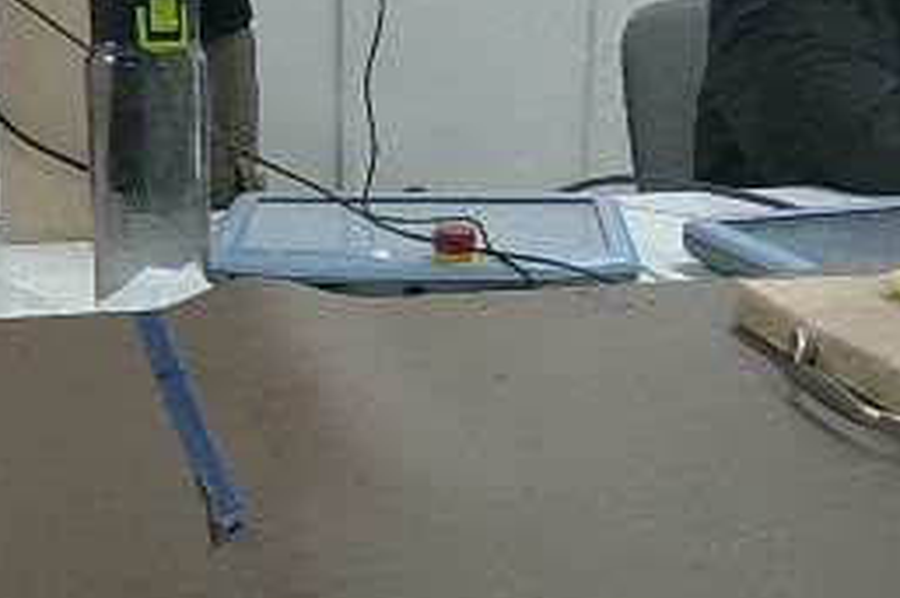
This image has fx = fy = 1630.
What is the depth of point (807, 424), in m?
0.552
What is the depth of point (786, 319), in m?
0.624
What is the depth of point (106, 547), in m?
0.458
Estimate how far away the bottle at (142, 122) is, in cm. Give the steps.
True size ≈ 6.7 cm
Endpoints: (89, 122), (208, 122)
Size in the image = 208 - 89 = 119 px
Depth = focal length * true size / size in the image = 1630 * 6.7 / 119 = 91.8 cm
